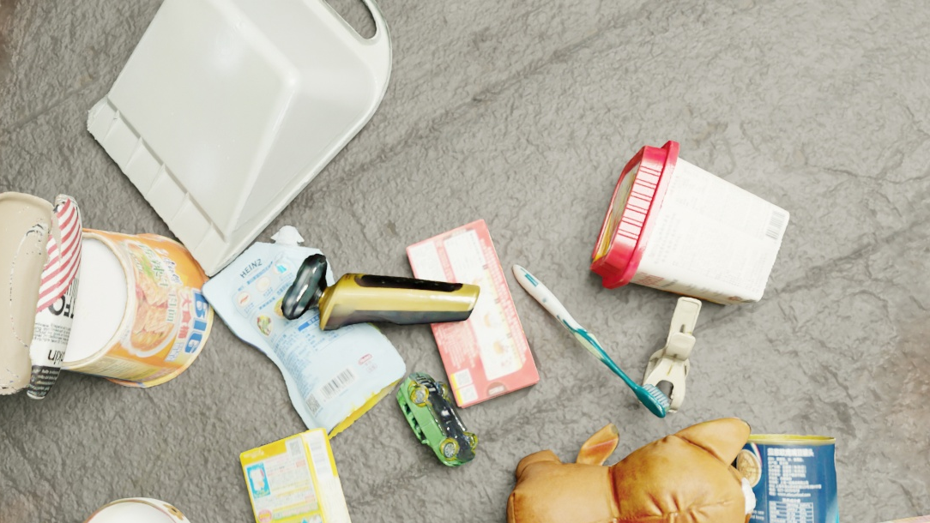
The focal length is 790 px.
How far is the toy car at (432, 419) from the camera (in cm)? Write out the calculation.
Endpoints: (409, 375), (463, 464)
Real size ~ 9.0 cm
Apparent size = sqrt((463 - 409)**2 + (464 - 375)**2) = 104 px
Distance from the camera = focal length * real size / apparent size = 790 * 9.0 / 104 = 68.4 cm
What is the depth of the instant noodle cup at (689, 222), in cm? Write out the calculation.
Endpoints: (609, 203), (775, 260)
Real size ~ 14.1 cm
Apparent size = sqrt((775 - 609)**2 + (260 - 203)**2) = 176 px
Distance from the camera = focal length * real size / apparent size = 790 * 14.1 / 176 = 63.3 cm
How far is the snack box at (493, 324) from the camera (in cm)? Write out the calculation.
Endpoints: (446, 231), (501, 396)
Real size ~ 15.3 cm
Apparent size = sqrt((501 - 446)**2 + (396 - 231)**2) = 174 px
Distance from the camera = focal length * real size / apparent size = 790 * 15.3 / 174 = 69.5 cm
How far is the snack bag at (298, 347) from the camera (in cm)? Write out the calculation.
Endpoints: (244, 250), (369, 409)
Real size ~ 18.4 cm
Apparent size = sqrt((369 - 244)**2 + (409 - 250)**2) = 202 px
Distance from the camera = focal length * real size / apparent size = 790 * 18.4 / 202 = 72.0 cm
